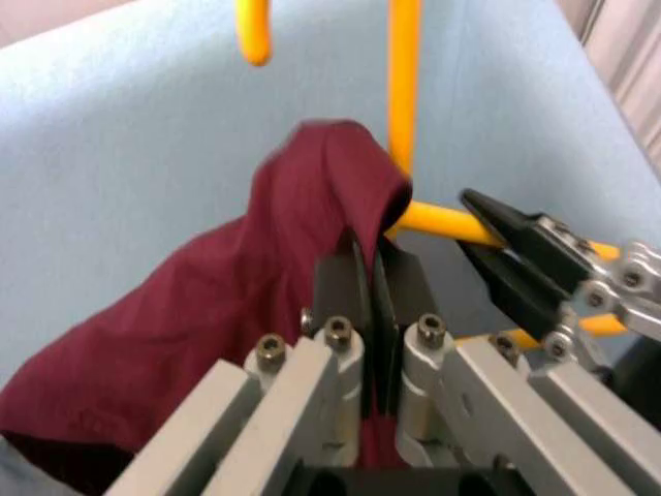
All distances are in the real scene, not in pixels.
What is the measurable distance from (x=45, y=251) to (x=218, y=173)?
9.12 inches

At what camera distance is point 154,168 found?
1.464 ft

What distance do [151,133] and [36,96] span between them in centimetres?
11.4

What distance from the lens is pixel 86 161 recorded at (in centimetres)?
40.5

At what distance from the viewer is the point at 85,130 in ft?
1.284

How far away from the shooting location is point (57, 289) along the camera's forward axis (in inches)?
18.24

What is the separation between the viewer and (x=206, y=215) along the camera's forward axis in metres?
0.517

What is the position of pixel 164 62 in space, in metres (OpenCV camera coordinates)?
(-0.194, -0.169, 0.397)

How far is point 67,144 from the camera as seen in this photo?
0.389m

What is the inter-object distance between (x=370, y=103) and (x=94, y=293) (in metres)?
0.480

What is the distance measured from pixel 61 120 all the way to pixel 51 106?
1.3cm

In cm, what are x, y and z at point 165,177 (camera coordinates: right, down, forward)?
(-22.2, -7.6, 45.8)

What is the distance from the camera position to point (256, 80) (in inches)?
17.67

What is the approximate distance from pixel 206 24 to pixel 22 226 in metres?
0.291

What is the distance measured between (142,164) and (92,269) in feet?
0.480

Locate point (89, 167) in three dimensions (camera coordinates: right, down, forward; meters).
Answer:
(-0.293, -0.076, 0.409)

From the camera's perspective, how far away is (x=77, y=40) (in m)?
0.381

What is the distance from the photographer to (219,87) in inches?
17.01
